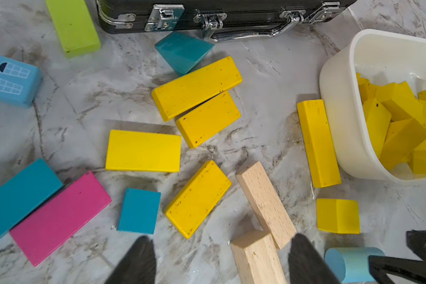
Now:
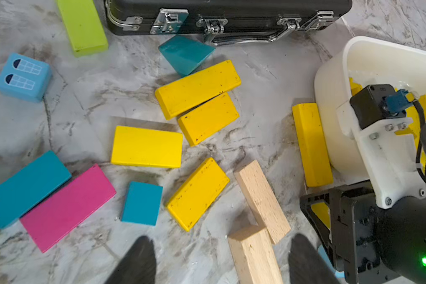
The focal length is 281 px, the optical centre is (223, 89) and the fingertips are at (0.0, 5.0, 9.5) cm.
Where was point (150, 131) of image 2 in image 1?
[147, 135]
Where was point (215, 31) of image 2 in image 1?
[214, 27]
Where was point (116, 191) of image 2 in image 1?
[112, 198]
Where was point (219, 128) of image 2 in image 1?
[219, 128]
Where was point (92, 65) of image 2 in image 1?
[84, 66]
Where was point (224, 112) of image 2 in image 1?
[225, 111]
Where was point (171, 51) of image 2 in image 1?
[168, 49]
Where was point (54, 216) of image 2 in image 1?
[46, 226]
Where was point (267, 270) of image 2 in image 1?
[272, 278]
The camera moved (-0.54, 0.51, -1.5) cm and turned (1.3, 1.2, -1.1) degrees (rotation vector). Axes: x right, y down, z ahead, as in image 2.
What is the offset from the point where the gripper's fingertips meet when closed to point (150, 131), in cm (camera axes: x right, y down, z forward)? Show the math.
Same point in image 1: (147, 135)
Lens distortion: small
Corrected for the turn = (147, 135) rotated by (-1.3, -1.2, 1.1) degrees = (139, 140)
Shift in x = 139 − 150 = -11 px
Pixels from centre = 139 − 223 = -84 px
Depth = (focal length × move right − pixels from centre × move ahead) / shift = (281 × (-0.54) − (-84) × (-1.5)) / (-11) = (-151.74 − 126) / (-11) = -277.74 / (-11) = 25.2 cm
Right of the camera ≈ -6.5 cm
Down from the camera ≈ 3.6 cm
Offset = (right, down, depth) − fingertips = (-6.5, 3.6, 25.2) − (0.0, 5.0, 9.5) = (-6.5, -1.4, 15.7) cm
Between the fingers? no
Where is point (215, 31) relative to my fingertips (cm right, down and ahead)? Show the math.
Same point in image 1: (214, 27)
Lens distortion: small
Corrected for the turn = (214, 27) rotated by (-1.3, -1.2, 1.1) degrees = (209, 33)
Shift in x = 209 − 215 = -6 px, too small to triangulate
Depth ≈ 28.6 cm
Right of the camera ≈ -0.8 cm
Down from the camera ≈ -5.5 cm
Offset = (right, down, depth) − fingertips = (-0.8, -5.5, 28.6) − (0.0, 5.0, 9.5) = (-0.8, -10.5, 19.1) cm
Between the fingers? no
